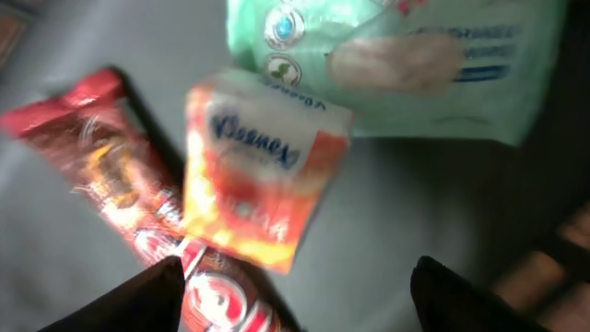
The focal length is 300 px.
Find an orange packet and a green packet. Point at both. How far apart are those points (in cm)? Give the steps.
Orange packet: at (269, 139), depth ≈ 9.4 cm
Green packet: at (435, 65), depth ≈ 10.0 cm
Difference in the image plane ≈ 6.1 cm
Depth difference = 10.0 - 9.4 = 0.6 cm
Distance = √(difference in the image plane² + depth difference²) = √(6.1² + 0.6²) = 6.1 cm
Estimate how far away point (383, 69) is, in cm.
10.2
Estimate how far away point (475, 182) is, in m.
0.144
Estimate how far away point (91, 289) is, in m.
0.169
